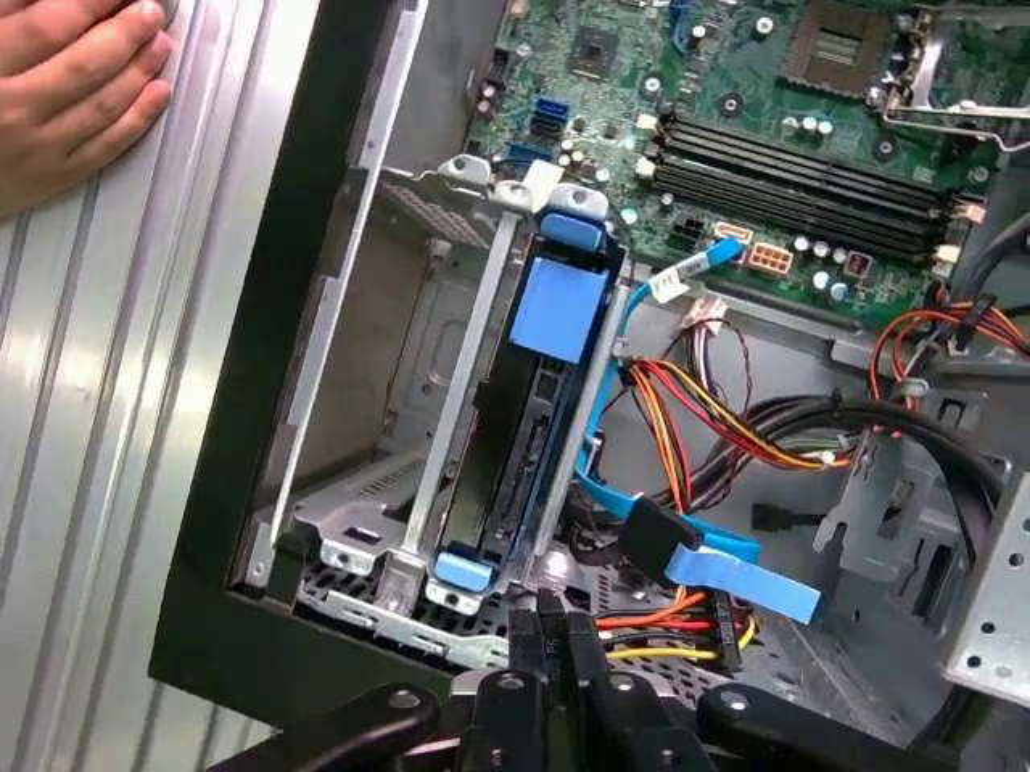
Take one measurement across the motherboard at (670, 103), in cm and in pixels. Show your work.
Physical span ≈ 24.0 cm
Opposite edges: (494, 59), (989, 185)
Span in pixels = √((989 − 494)² + (185 − 59)²) = 511 px
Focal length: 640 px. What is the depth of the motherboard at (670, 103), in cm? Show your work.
Distance = focal length × physical span ÷ span in pixels = 640 × 24.0 ÷ 511 = 30.1 cm
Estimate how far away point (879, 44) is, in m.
0.294
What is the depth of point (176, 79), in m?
0.362
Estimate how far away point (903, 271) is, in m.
0.301
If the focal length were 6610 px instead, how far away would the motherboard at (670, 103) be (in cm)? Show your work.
Distance = focal length × physical span ÷ span in pixels = 6610 × 24.0 ÷ 511 = 310.5 cm
